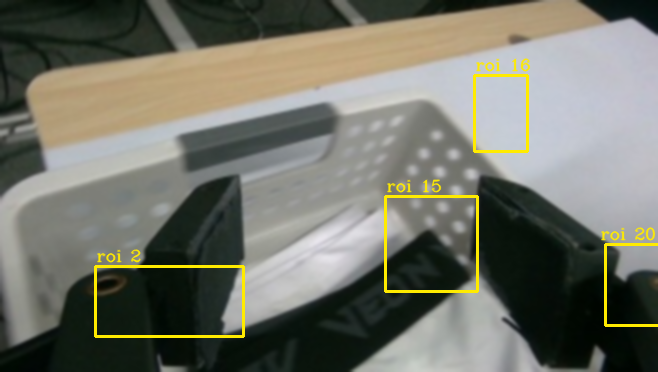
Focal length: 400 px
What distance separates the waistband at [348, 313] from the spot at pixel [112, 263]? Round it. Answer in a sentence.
It comes to 12 centimeters.
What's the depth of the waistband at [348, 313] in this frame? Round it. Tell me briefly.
Approximately 21 centimeters.
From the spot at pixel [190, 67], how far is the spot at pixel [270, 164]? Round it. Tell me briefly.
Roughly 20 centimeters.
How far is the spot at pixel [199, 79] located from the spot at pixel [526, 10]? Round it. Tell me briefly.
Close to 51 centimeters.
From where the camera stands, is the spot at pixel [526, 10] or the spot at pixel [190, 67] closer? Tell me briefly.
the spot at pixel [190, 67]
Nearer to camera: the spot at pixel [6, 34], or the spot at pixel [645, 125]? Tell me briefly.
the spot at pixel [645, 125]
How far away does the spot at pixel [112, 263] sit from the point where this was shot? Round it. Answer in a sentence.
The camera is 19 centimeters from the spot at pixel [112, 263].
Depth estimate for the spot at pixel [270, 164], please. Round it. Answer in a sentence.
I'd estimate 20 centimeters.
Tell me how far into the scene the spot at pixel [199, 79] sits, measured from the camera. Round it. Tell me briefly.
Roughly 35 centimeters.
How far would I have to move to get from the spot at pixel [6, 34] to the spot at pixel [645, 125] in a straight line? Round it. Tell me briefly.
Around 160 centimeters.
